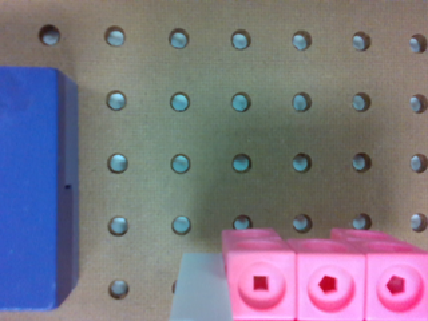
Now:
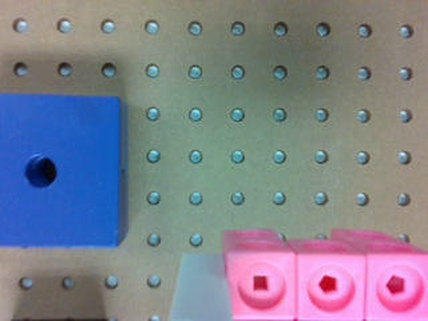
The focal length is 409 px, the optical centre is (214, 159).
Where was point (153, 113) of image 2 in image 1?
[116, 99]
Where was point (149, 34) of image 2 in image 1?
out of view
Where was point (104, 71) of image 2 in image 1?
[44, 38]
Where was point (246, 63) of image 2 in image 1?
[253, 27]
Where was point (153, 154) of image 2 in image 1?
[117, 160]
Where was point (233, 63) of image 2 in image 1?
[234, 27]
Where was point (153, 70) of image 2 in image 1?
[116, 36]
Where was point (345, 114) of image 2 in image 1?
[394, 101]
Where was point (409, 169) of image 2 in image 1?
out of view
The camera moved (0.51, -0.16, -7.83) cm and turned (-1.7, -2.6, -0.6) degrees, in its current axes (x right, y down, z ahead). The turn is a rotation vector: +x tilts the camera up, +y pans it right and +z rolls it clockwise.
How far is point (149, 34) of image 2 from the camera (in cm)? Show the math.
Match in image 1: out of view, so can't triangulate
Estimated depth ~ 24.3 cm
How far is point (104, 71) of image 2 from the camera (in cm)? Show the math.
Match in image 1: (44, 38)
Lens distortion: small
Without the rotation = (44, 38) rotated by (1.7, 2.6, 0.6) degrees = (65, 25)
Shift in y = 25 - 71 = -46 px
Pixels from centre = 25 - 159 = -134 px
Depth = (focal length * move down - pixels from centre * move ahead) / shift = (409 * (-0.16) - (-134) * (-7.83)) / (-46) = (-65.44 - 1049.22) / (-46) = -1114.66 / (-46) = 24.2 cm
